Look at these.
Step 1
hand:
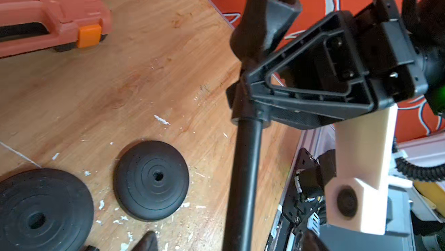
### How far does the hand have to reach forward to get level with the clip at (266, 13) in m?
0.087 m

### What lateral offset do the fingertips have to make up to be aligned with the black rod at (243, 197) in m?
0.008 m to the right

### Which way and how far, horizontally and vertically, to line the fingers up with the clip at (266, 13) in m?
0.022 m to the right, 0.075 m up

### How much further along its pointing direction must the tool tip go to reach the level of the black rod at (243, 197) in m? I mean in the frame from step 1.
0.032 m

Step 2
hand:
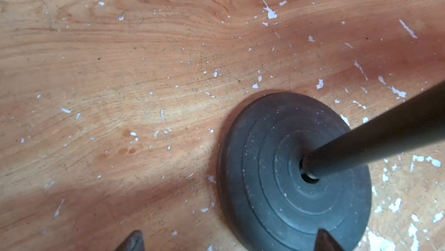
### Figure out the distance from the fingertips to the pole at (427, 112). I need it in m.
0.081 m

